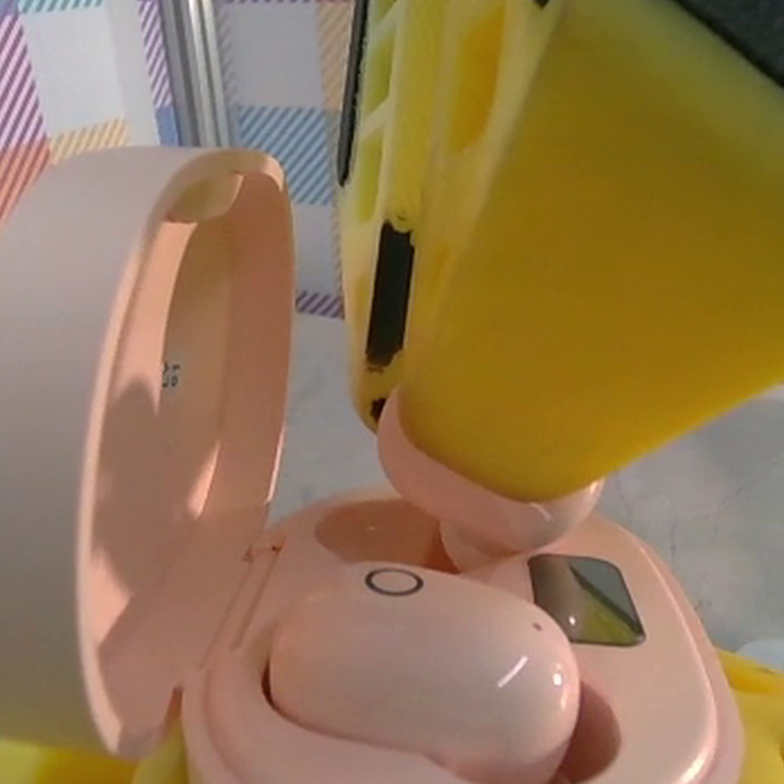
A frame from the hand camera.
Q1. Across the image, toward the seated earbud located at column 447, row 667, which way does the charging case located at column 95, row 406 need to go? Left or right?
A1. right

Q2. Does the charging case located at column 95, row 406 need to move down or up in the image so that it reaches the seated earbud?
A2. down

